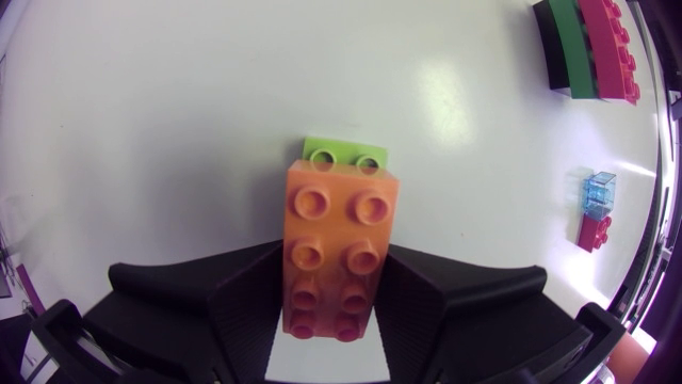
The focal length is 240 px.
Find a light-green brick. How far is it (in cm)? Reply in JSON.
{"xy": [343, 155], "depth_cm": 8.8}
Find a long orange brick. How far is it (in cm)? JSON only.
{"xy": [331, 251], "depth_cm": 7.2}
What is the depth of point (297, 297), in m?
0.073
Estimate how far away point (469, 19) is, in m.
0.092
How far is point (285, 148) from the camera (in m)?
0.103
